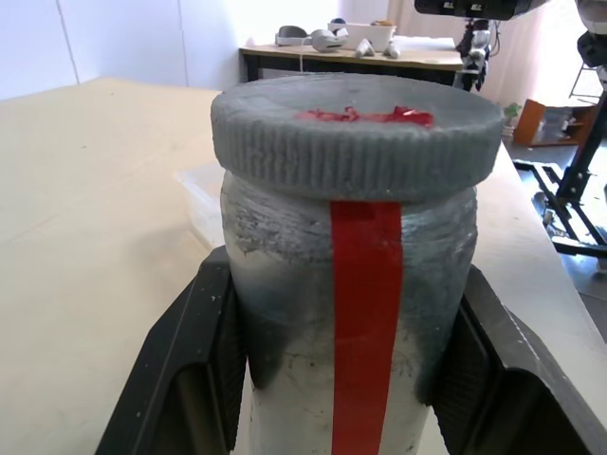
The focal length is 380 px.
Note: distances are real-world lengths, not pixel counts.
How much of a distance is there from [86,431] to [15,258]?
0.545ft

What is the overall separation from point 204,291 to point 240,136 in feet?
0.099

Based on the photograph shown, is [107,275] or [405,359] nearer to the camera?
[405,359]

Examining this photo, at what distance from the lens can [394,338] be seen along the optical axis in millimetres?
61

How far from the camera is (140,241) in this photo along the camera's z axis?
284 millimetres

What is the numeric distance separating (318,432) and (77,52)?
89.3cm

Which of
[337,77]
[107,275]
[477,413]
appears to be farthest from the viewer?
[107,275]

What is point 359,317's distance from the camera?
59 mm

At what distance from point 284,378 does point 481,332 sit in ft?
0.117

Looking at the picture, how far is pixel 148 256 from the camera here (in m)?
0.268

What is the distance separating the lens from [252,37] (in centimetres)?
121.7

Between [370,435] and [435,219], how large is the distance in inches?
1.73

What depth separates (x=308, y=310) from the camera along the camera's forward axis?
0.196 ft

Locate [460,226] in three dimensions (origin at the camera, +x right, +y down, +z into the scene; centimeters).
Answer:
(2.5, -0.1, 6.0)

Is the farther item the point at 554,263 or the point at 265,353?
the point at 554,263

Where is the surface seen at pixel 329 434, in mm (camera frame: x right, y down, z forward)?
(5, 39, 71)

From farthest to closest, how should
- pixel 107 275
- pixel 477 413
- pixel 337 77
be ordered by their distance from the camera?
pixel 107 275
pixel 337 77
pixel 477 413

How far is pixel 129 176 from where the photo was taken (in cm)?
38.8

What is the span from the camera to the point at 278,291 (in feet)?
0.201

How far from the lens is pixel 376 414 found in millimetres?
69

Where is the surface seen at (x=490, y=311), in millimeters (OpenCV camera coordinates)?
(33, 15, 65)

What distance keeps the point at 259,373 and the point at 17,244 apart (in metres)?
0.287

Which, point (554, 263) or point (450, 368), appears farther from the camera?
point (554, 263)
